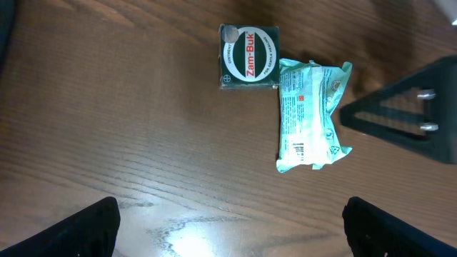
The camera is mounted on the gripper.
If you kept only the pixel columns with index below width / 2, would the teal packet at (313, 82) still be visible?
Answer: no
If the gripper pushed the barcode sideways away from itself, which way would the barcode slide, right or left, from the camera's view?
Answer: right
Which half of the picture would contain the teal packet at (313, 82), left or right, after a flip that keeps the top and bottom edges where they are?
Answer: left
